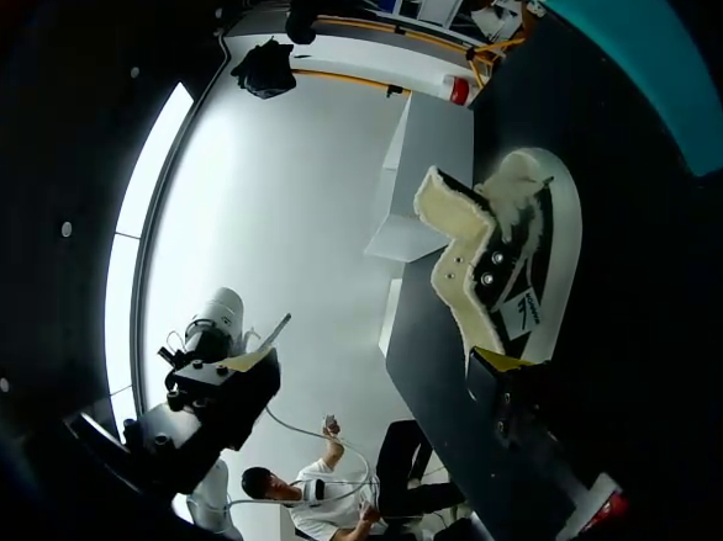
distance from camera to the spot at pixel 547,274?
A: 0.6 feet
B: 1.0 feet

A

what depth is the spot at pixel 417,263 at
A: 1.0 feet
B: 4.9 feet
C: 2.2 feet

C

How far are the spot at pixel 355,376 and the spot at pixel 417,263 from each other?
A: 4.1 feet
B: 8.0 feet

A

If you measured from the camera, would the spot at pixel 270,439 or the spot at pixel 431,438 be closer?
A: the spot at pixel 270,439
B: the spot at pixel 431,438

B

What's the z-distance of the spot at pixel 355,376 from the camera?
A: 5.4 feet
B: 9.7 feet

A

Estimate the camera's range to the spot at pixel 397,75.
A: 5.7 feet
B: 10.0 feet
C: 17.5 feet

A

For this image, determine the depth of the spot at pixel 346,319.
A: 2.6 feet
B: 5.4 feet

B

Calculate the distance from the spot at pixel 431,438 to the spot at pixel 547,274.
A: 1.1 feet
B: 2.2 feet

A

